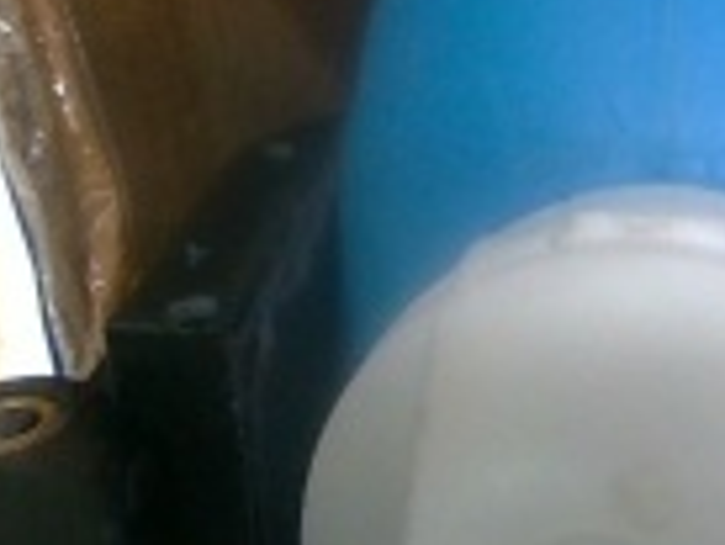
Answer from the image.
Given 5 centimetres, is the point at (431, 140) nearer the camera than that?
no
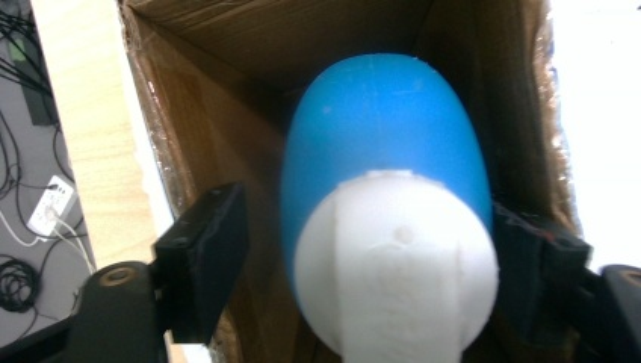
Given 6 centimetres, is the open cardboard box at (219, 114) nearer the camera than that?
no
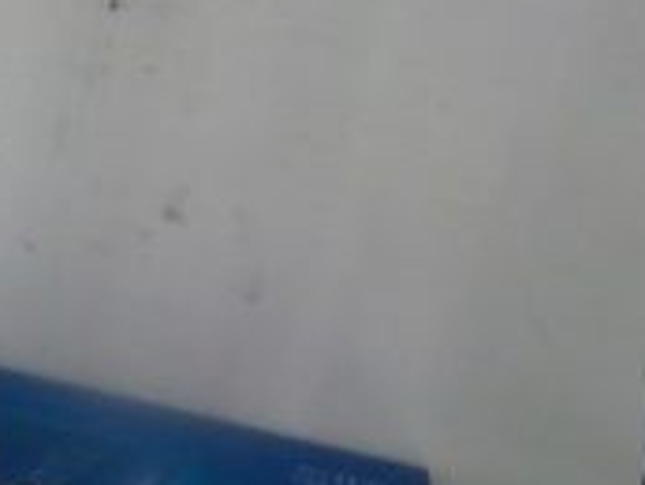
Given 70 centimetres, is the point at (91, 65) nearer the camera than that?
yes
